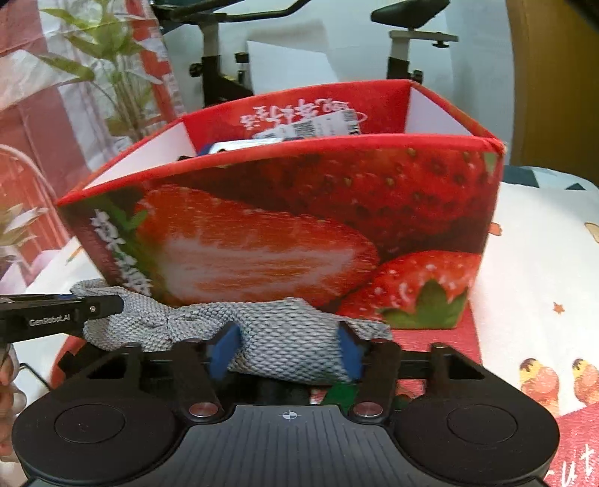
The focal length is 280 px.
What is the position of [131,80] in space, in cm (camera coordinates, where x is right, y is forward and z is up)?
(-40.4, 52.2, 46.5)

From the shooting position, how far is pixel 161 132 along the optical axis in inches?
11.69

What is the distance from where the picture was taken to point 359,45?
0.780 metres

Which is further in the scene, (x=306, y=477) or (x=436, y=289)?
(x=436, y=289)

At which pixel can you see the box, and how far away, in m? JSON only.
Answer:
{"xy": [300, 225], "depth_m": 0.134}

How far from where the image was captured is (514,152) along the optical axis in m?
0.431

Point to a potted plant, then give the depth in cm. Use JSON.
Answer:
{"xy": [112, 75], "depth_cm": 46.5}

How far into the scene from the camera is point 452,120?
13.4 centimetres

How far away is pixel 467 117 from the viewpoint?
0.384ft

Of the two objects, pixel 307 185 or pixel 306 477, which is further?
pixel 307 185

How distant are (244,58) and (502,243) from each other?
2.788 ft

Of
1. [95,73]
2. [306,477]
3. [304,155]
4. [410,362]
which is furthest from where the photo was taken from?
[95,73]

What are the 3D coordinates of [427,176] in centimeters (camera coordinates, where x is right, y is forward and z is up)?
(5.7, 10.0, 3.4)

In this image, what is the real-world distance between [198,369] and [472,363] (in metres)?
0.089

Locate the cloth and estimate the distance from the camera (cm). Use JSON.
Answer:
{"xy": [285, 337], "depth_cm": 14.4}

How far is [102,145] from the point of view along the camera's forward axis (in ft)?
1.630

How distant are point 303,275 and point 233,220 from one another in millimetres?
50

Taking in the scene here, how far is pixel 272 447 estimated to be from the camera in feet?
0.161

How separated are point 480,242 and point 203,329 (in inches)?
6.61

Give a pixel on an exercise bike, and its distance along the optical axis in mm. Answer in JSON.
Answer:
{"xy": [404, 41], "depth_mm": 544}

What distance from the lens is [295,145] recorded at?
10.8cm
